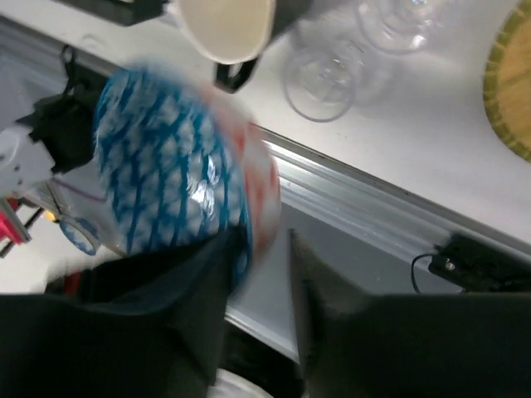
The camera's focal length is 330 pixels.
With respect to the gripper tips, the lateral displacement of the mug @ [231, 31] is 2.6 cm left.
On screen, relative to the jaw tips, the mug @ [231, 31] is higher.
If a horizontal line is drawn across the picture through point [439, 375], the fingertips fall above it.
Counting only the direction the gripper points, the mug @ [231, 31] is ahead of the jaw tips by 16.5 cm.
